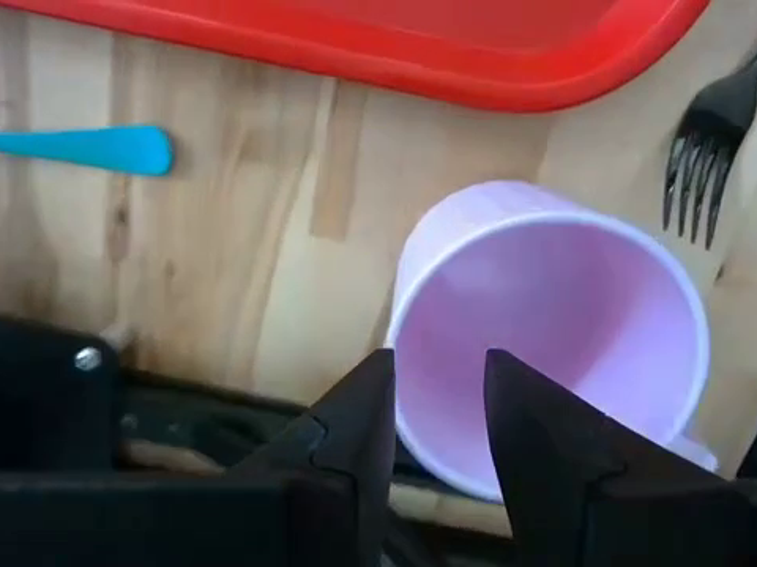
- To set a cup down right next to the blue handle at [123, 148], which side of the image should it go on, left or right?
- Left
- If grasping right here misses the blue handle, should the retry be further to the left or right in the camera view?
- Left
